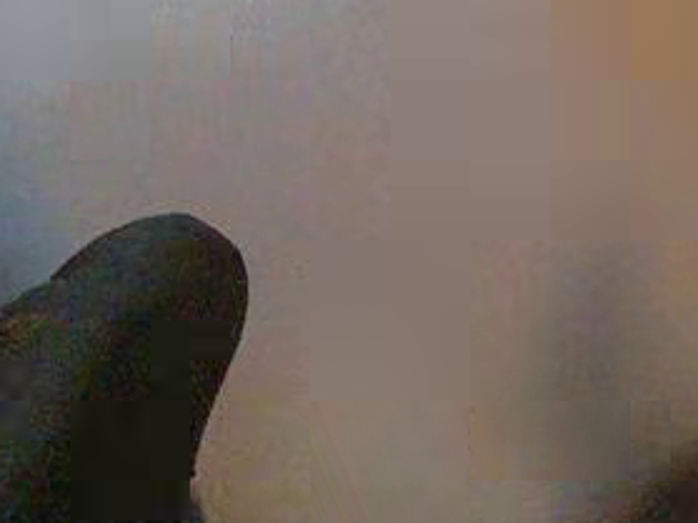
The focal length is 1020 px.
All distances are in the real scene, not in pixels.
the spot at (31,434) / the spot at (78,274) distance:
0.021m
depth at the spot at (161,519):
0.086m
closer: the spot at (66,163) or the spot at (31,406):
The spot at (31,406)
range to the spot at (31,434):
0.068m
